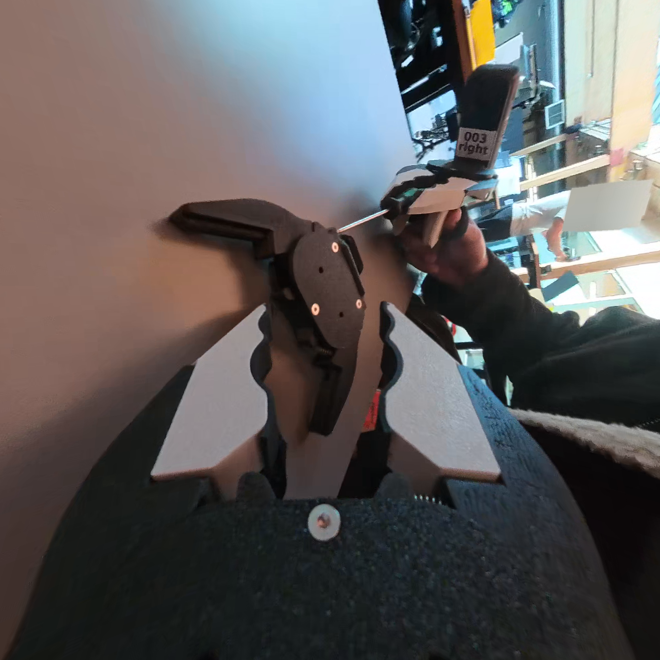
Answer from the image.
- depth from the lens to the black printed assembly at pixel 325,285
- Its depth is about 6.3 inches.
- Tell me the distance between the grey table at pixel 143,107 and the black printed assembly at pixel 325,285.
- About 4.3 inches apart.
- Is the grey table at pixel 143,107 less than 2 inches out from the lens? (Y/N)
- N.
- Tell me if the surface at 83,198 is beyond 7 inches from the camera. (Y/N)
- N.
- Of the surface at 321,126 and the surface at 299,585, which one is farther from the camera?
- My answer is the surface at 321,126.
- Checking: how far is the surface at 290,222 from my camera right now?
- It's roughly 5.8 inches from the lens.
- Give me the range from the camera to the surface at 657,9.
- That's 147.7 inches.
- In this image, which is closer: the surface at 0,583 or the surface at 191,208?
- The closer one is the surface at 0,583.
